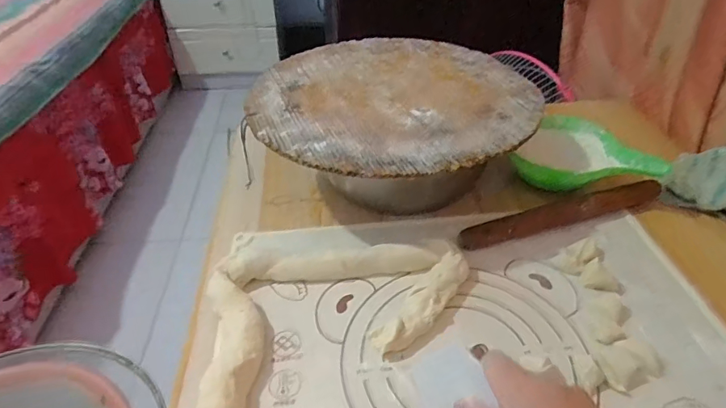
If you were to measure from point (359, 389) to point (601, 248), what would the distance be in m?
0.338

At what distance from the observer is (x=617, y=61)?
856 mm

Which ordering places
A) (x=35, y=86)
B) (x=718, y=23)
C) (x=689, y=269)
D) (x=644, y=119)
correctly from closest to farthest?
(x=689, y=269) → (x=718, y=23) → (x=644, y=119) → (x=35, y=86)

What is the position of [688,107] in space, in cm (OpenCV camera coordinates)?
(49.2, -14.5, 70.1)

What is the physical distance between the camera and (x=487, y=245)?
0.543 meters

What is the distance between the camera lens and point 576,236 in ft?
1.868

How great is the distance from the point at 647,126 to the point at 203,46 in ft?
5.626

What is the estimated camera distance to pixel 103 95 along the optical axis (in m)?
1.386

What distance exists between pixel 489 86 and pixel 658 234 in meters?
0.282

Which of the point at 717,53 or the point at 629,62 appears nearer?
the point at 717,53

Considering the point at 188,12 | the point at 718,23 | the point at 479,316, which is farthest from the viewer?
the point at 188,12

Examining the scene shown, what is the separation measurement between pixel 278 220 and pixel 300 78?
0.195m

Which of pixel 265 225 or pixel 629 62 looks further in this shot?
pixel 629 62

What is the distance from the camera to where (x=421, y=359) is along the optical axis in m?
0.440

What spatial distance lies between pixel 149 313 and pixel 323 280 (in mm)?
857

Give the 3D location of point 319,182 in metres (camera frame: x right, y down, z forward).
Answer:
(-0.061, -0.029, 0.654)

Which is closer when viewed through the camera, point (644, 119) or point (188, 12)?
point (644, 119)

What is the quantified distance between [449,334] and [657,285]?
0.241 meters

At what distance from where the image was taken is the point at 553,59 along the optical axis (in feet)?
3.438

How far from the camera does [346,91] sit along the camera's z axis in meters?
0.599

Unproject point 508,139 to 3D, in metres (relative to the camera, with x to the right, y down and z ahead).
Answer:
(0.157, -0.069, 0.501)

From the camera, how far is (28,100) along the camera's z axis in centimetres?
106.3

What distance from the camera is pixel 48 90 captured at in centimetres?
113.0
